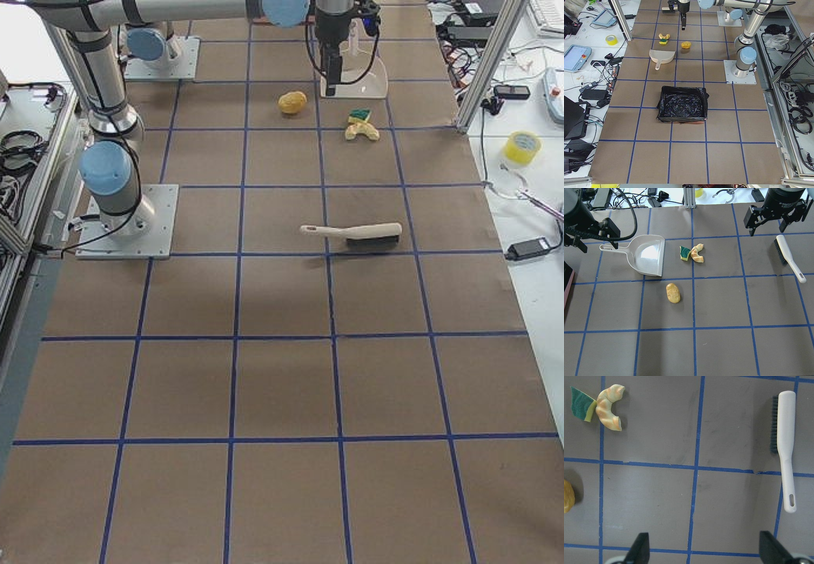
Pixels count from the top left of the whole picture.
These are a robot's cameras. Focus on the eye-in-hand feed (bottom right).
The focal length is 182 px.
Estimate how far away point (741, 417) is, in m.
0.457
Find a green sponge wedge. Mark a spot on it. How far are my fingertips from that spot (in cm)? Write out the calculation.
Where the fingertips would meet: pixel (703, 536), depth: about 16.0 cm
Green sponge wedge: pixel (581, 404), depth: about 41.9 cm
Forward = object depth - fingertip depth = 41.9 - 16.0 = 25.9 cm
Right of the fingertips: about -26.3 cm
Down from the fingertips: about -21.0 cm
Total distance = sqrt(forward^2 + right^2 + down^2) = sqrt(25.9^2 + (-26.3)^2 + (-21.0)^2) = 42.5 cm
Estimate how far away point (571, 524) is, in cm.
48.7
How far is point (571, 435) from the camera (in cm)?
45.6
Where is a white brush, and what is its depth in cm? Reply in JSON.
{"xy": [784, 446], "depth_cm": 41.5}
